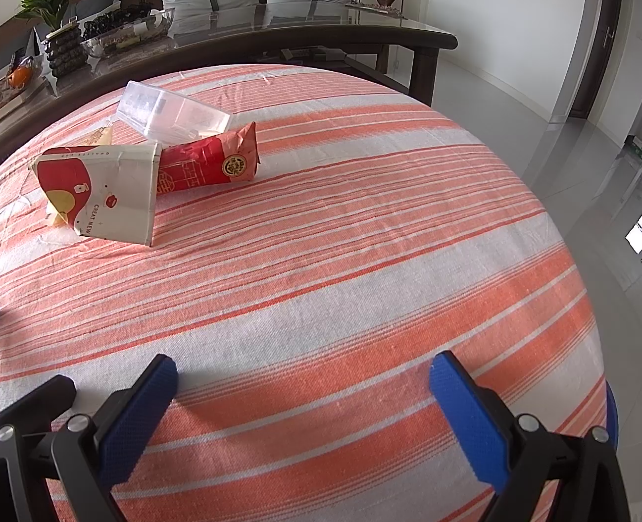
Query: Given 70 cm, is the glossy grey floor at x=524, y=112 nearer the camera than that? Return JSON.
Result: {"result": false}
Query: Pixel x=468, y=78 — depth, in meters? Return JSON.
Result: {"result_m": 1.822}
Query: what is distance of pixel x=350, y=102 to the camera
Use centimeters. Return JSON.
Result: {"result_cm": 26.0}
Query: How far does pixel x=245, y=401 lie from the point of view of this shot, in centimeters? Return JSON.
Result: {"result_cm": 10.2}
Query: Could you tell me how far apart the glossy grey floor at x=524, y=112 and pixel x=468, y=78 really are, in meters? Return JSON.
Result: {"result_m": 0.519}
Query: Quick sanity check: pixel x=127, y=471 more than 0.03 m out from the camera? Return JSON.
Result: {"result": true}
